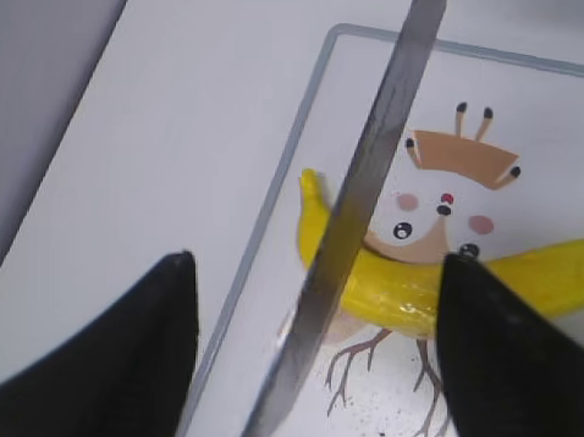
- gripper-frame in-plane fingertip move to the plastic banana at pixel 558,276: Right by 120 mm; down by 93 mm
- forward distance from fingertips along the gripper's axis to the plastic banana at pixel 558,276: 150 mm
